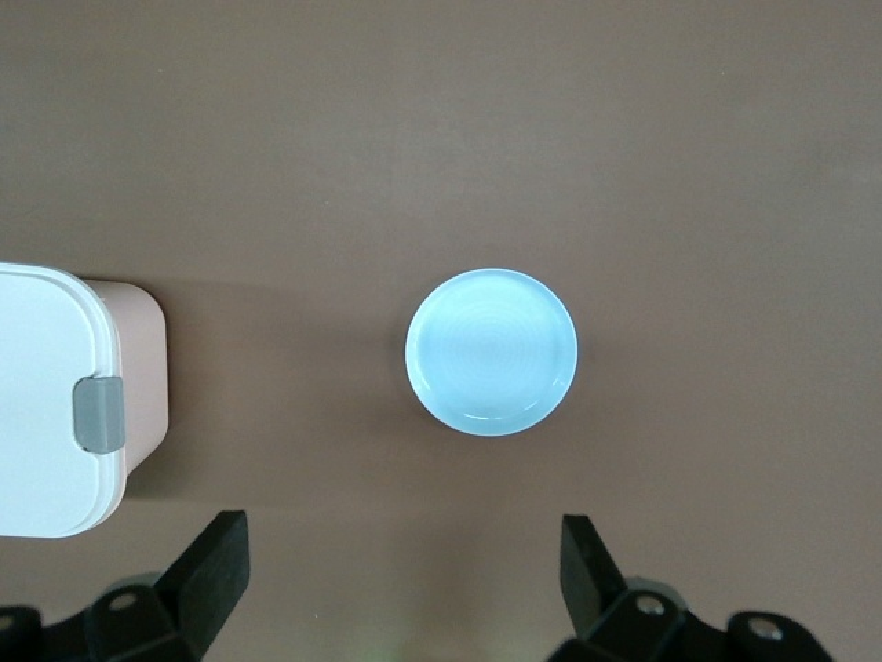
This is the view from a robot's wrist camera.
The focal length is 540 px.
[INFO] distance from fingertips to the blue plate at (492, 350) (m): 0.43
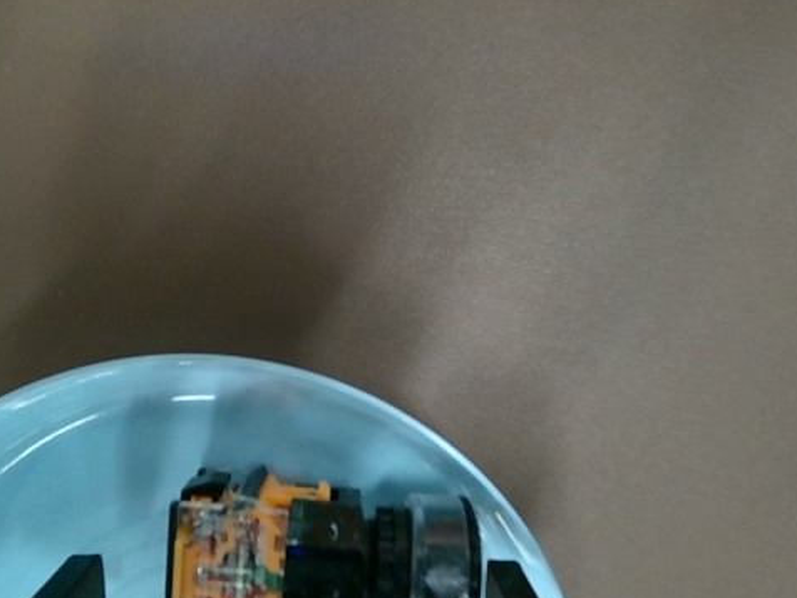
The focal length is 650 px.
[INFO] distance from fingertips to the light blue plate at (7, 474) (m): 0.08
